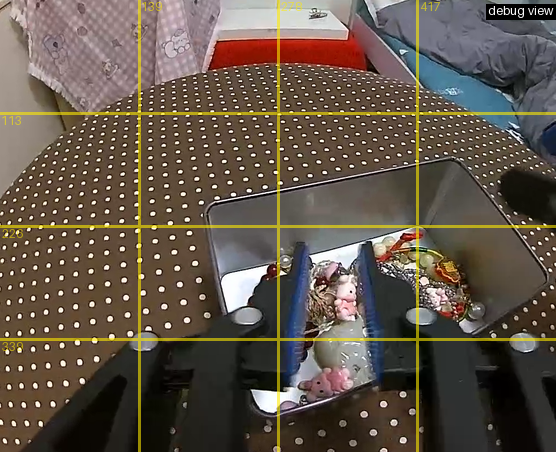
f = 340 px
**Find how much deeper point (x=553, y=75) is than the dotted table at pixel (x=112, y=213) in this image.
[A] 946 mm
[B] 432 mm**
[B] 432 mm

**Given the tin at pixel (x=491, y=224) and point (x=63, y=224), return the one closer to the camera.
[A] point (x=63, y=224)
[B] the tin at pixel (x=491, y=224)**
[B] the tin at pixel (x=491, y=224)

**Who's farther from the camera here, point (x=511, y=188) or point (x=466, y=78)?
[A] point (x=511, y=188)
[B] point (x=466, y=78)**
[B] point (x=466, y=78)

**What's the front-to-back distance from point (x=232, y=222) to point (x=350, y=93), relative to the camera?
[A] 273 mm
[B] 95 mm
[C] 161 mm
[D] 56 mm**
[C] 161 mm

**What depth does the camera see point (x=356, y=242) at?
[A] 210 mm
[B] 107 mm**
[A] 210 mm

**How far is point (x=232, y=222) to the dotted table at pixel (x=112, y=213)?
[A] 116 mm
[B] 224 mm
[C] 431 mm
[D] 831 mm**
[A] 116 mm

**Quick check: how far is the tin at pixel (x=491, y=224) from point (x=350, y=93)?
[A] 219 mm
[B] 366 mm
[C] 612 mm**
[A] 219 mm

